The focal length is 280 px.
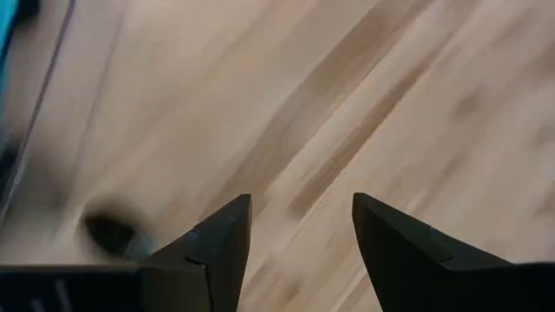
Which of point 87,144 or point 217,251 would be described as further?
point 87,144

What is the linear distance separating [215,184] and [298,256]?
0.339ft

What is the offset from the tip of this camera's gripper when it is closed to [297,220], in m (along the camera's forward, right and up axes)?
(0.156, 0.007, -0.040)

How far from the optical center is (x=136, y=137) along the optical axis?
23.3 centimetres

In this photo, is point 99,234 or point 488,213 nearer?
point 99,234

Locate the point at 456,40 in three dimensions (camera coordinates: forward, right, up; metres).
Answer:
(0.316, 0.201, 0.134)

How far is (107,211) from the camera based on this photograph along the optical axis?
0.226 meters

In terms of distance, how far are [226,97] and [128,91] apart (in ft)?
0.265

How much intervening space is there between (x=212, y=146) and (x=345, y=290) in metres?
0.190

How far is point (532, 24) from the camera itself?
342 mm

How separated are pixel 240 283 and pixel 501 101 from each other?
14.95 inches

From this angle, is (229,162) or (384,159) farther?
(384,159)

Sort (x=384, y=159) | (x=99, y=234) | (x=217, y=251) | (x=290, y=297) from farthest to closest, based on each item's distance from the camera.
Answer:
1. (x=384, y=159)
2. (x=290, y=297)
3. (x=99, y=234)
4. (x=217, y=251)

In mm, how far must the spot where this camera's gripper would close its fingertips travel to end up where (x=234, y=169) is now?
152

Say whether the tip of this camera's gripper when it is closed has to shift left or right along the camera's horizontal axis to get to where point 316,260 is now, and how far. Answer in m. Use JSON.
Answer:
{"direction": "right", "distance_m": 0.026}

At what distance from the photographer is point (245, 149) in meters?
0.256

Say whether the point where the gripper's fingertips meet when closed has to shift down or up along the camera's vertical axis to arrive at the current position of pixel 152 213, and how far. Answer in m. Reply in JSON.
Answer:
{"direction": "down", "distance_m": 0.027}

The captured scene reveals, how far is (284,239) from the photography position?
0.262m

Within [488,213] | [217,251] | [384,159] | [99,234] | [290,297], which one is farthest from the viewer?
[488,213]

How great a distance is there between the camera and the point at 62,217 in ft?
0.714

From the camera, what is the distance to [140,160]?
9.20 inches

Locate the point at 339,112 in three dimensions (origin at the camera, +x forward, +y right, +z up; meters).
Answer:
(0.279, 0.060, 0.046)

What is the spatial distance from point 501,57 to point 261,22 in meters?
0.289

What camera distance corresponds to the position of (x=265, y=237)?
0.845 ft

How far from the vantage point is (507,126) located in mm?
329

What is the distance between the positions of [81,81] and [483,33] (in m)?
0.420

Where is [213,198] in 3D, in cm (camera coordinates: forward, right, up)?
(24.7, -5.8, -3.5)
